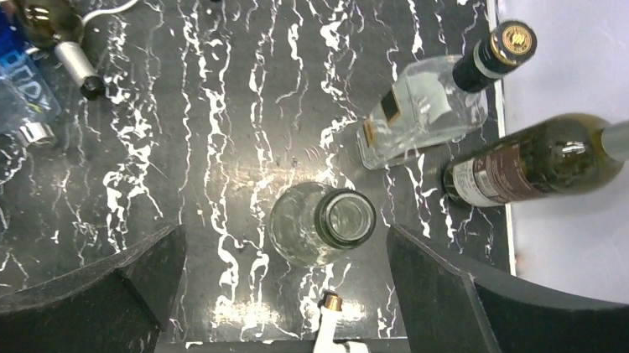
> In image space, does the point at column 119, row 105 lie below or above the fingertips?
Above
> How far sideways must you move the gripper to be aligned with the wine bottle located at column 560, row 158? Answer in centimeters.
Right 23.3 cm
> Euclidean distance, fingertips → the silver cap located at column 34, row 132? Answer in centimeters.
Roughly 40.4 cm
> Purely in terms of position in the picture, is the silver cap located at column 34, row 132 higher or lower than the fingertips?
Higher
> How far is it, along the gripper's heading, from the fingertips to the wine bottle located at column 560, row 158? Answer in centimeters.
Roughly 13.0 cm
